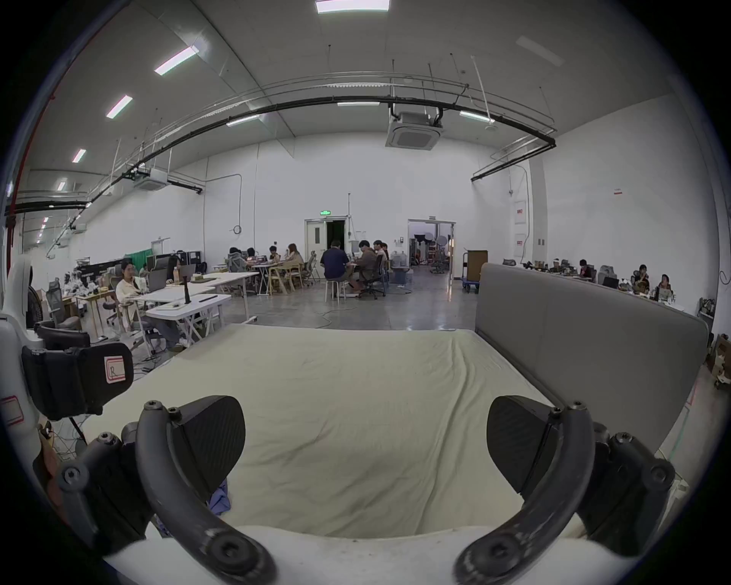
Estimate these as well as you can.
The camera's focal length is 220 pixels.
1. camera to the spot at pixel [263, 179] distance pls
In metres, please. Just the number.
6.532
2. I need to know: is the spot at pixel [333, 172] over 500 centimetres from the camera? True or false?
true
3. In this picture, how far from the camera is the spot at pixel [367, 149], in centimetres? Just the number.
635.5
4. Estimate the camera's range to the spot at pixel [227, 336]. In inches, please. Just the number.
53.9
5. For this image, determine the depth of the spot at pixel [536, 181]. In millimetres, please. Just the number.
5303
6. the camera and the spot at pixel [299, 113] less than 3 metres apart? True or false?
false
